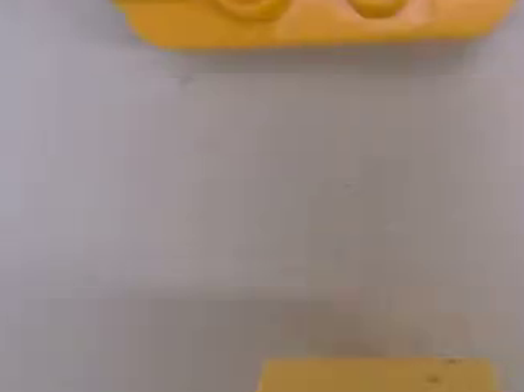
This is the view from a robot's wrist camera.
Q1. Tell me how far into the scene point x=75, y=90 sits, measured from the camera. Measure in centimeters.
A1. approx. 11.2 cm

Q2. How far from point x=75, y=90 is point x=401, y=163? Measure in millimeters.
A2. approx. 55 mm

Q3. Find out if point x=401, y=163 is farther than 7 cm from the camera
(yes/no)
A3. yes

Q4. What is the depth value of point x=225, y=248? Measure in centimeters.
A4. approx. 11.0 cm

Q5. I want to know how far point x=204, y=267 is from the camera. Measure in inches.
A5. approx. 4.4 in

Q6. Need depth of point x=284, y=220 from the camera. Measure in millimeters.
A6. approx. 108 mm

